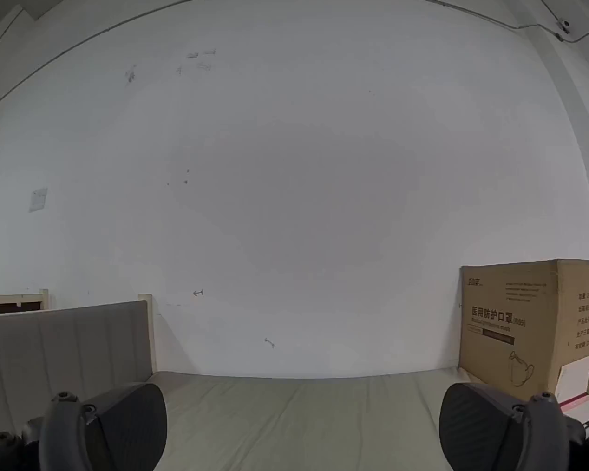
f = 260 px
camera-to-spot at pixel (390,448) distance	0.486 meters
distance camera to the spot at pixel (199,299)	1.145 meters
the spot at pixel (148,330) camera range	1.072 meters
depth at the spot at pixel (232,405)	0.772 meters
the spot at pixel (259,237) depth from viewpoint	1.181 meters
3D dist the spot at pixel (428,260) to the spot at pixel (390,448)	0.862 meters
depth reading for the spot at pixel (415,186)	1.192 meters
